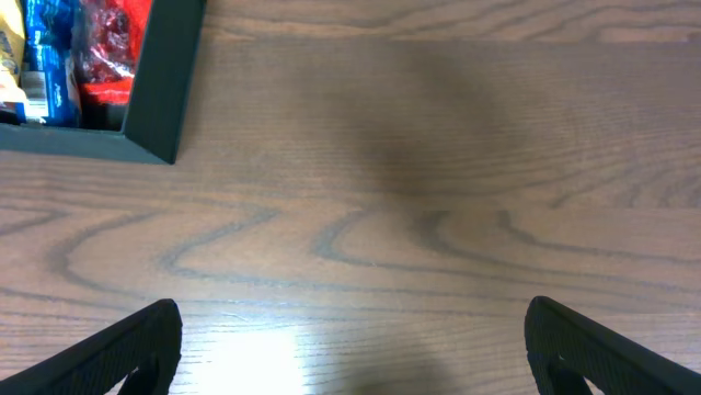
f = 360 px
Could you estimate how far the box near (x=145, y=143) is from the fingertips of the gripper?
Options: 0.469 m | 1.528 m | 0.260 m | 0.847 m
0.260 m
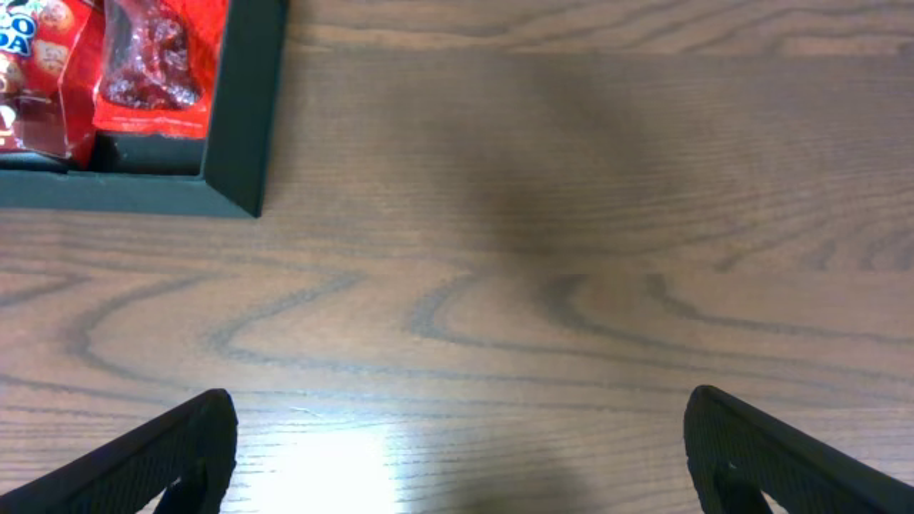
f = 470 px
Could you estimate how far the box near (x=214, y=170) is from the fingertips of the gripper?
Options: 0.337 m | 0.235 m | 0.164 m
0.235 m
